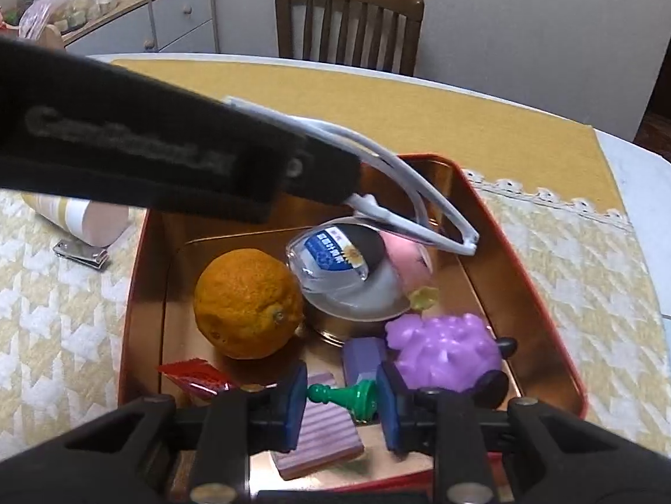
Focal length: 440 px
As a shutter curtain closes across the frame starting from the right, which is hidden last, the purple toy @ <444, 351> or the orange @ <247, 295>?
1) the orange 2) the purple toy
1
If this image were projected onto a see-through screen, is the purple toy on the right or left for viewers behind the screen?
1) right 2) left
2
